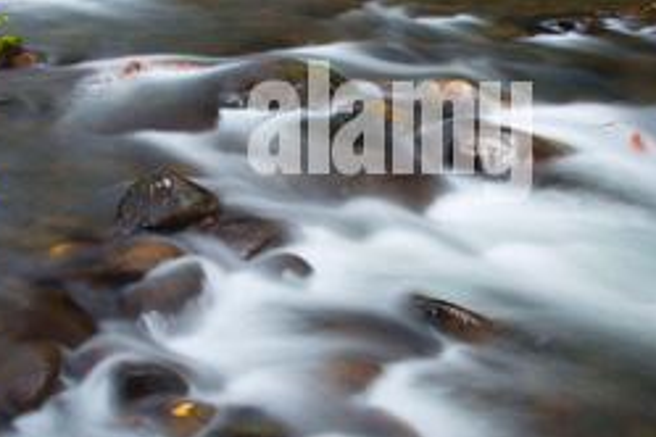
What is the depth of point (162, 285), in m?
3.695
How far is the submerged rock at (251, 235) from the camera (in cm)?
419.1
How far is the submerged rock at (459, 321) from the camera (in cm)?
366.2
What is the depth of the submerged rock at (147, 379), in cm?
317.0
